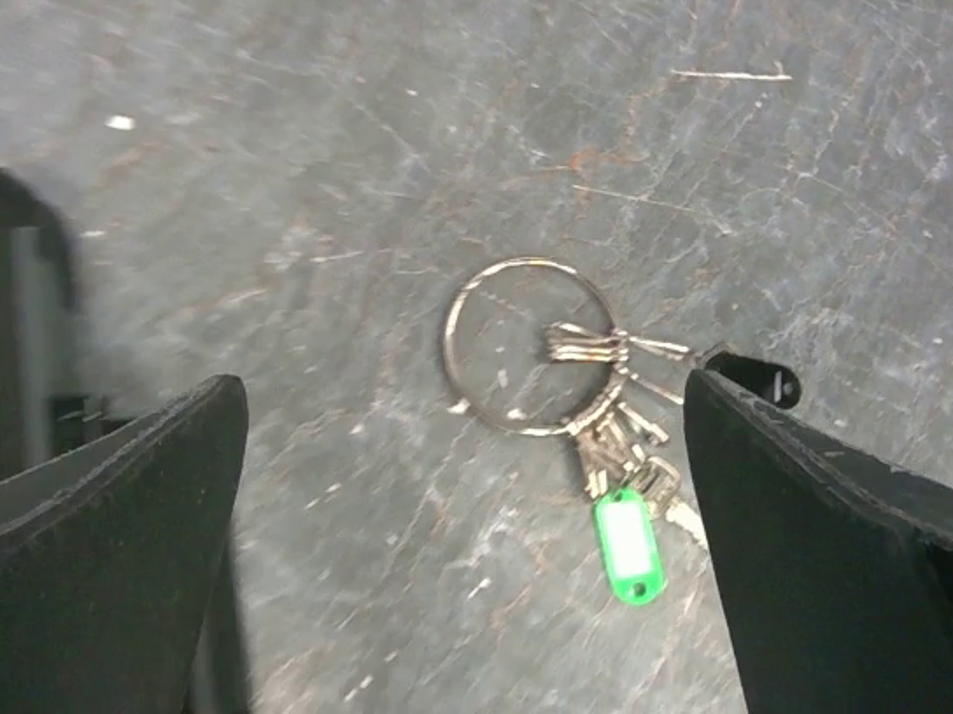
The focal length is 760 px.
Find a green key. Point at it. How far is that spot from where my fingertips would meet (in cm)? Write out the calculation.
Where the fingertips would meet: at (462, 391), depth ≈ 14.9 cm
Green key: at (622, 520), depth ≈ 32.9 cm
Forward = object depth − fingertip depth = 32.9 − 14.9 = 18.0 cm
Right of the fingertips ≈ 6.7 cm
Down from the fingertips ≈ 7.9 cm
Distance = √(forward² + right² + down²) = √(18.0² + 6.7² + 7.9²) = 20.8 cm
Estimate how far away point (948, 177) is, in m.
0.409
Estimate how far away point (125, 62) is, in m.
0.356
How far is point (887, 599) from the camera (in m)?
0.078
